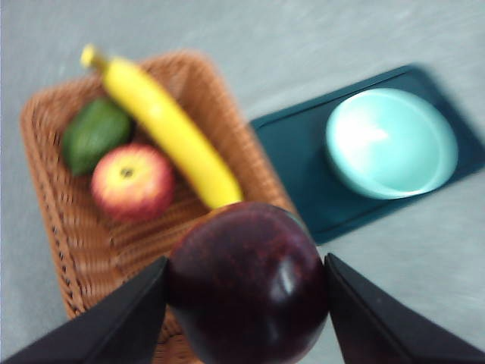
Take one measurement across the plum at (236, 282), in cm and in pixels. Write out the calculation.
Real size ≈ 5.2 cm
Edges: (166, 282), (325, 282)
Size in pixels = 325 - 166 = 159 px
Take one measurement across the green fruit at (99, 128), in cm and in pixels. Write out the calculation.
Real size ≈ 7.1 cm
Edges: (63, 158), (123, 109)
Size in pixels = sqrt((123 - 63)^2 + (158 - 109)^2) = 77 px
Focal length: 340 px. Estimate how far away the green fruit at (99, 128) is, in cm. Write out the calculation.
Depth = focal length * real size / size in pixels = 340 * 7.1 / 77 = 31.4 cm
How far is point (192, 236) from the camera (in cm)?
11.5
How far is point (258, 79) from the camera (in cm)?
43.3
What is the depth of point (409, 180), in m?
0.36
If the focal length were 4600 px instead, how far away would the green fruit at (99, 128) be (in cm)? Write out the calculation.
Depth = focal length * real size / size in pixels = 4600 * 7.1 / 77 = 424.2 cm
